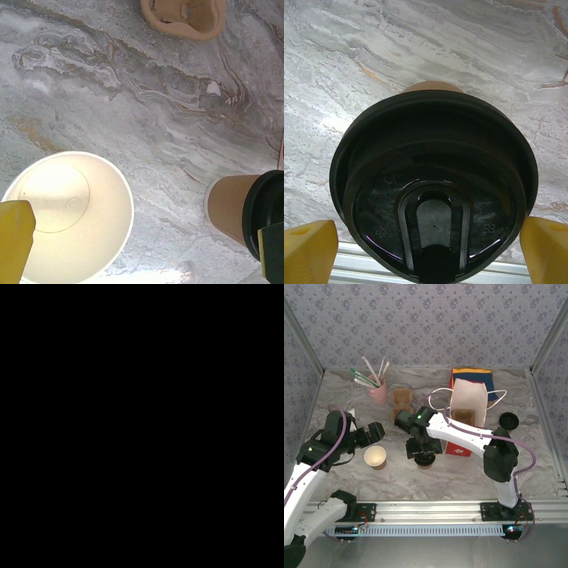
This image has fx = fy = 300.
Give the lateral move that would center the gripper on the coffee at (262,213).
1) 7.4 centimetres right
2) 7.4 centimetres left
1)

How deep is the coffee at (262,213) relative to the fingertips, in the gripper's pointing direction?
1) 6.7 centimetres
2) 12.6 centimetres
2)

